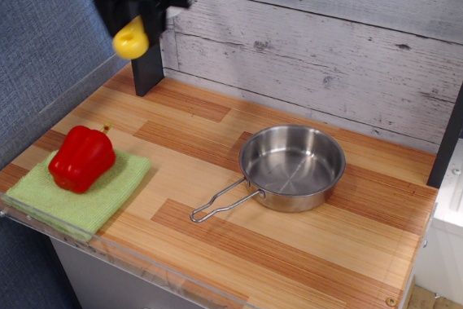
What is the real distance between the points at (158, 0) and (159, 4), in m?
0.004
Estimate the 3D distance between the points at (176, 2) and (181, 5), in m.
0.005
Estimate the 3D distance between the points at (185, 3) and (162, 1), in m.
0.02
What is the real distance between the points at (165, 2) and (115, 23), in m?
0.05
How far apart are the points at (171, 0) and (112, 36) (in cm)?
6.9
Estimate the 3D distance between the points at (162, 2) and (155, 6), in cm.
0.9
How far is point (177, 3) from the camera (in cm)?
38.5
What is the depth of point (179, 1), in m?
0.38
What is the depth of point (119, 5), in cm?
41.4
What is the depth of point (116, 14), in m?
0.41
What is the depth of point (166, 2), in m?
0.39
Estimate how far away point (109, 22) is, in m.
0.41
